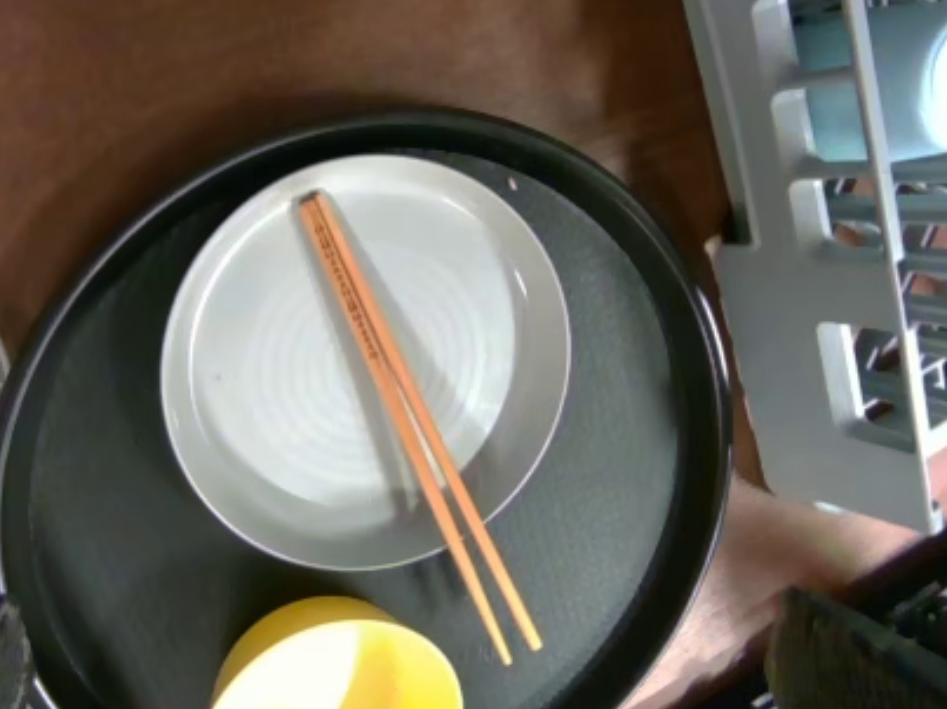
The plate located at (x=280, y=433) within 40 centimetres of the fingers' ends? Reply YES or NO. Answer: YES
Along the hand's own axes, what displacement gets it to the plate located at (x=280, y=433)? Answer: 5.7 centimetres left / 10.9 centimetres down / 22.6 centimetres forward
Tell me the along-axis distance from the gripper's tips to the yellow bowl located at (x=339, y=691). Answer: 20.3 centimetres
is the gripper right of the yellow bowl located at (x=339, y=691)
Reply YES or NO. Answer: YES
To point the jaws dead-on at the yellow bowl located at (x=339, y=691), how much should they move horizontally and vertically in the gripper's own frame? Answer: 3.4 centimetres left / 24.7 centimetres down
